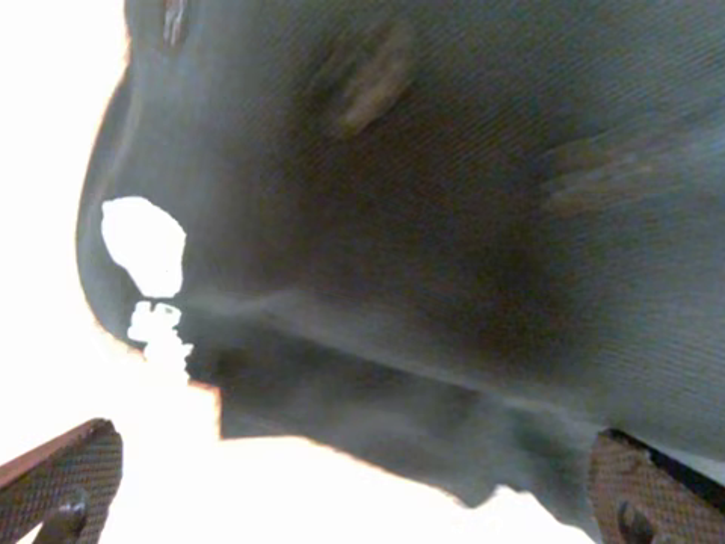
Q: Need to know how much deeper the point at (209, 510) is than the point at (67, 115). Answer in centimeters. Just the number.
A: 5.4
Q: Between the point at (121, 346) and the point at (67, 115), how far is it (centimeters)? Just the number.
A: 8.8
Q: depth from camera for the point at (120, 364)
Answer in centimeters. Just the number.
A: 19.6
